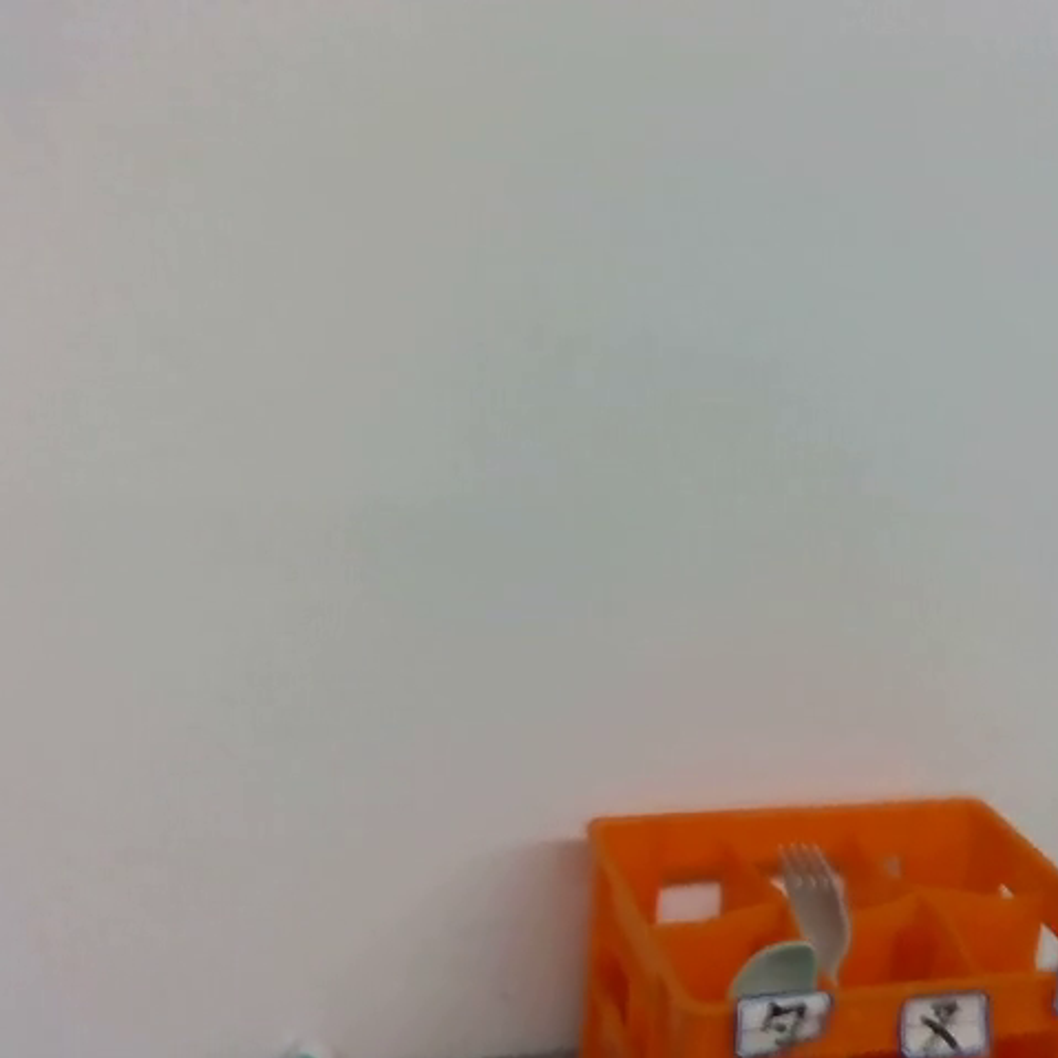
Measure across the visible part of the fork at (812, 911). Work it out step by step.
Physical size ≈ 2.3 cm
Opposite edges: (793, 919), (847, 899)
Size in pixels = √((847 - 793)² + (919 - 899)²) = 58 px
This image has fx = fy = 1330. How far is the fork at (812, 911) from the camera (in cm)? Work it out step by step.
Distance from the camera = focal length · physical size / size in pixels = 1330 · 2.3 / 58 = 52.7 cm
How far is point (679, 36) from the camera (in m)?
0.518
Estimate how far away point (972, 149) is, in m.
0.565
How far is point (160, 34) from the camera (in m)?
0.470
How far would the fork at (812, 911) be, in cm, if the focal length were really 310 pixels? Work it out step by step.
Distance from the camera = focal length · physical size / size in pixels = 310 · 2.3 / 58 = 12.3 cm
